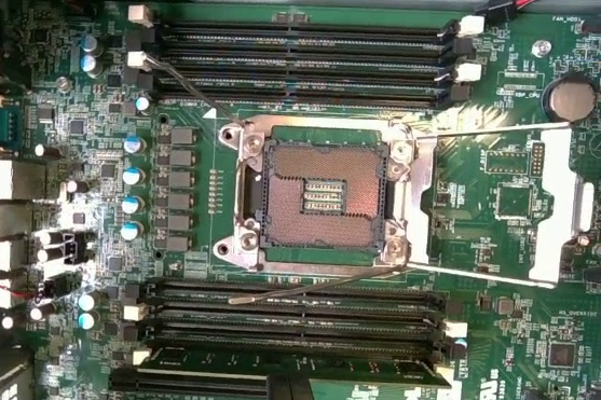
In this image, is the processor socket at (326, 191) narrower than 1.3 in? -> No
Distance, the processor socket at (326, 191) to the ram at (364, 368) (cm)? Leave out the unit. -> 8.4
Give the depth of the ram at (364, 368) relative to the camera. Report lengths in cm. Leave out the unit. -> 19.2
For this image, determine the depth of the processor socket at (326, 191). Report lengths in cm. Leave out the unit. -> 20.7
